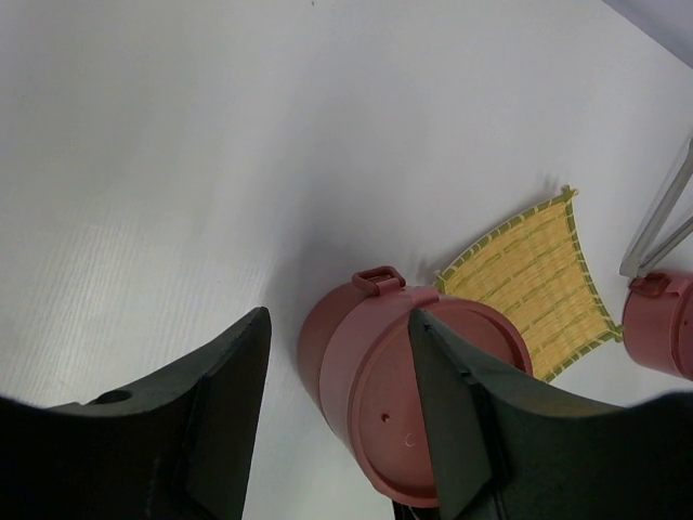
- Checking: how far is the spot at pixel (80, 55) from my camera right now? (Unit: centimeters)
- It's about 33.6 cm away.
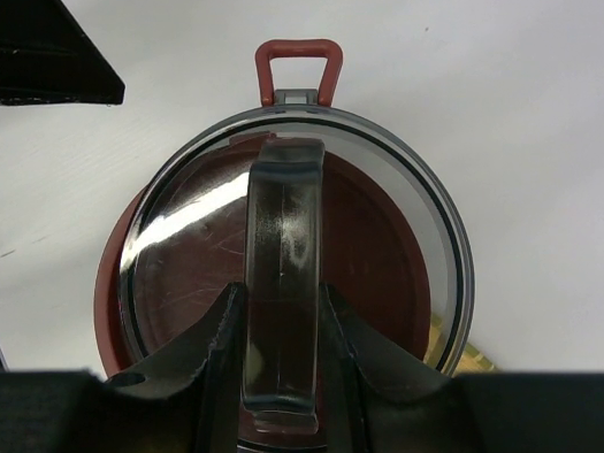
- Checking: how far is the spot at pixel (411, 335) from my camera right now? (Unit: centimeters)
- It's about 18.6 cm away.
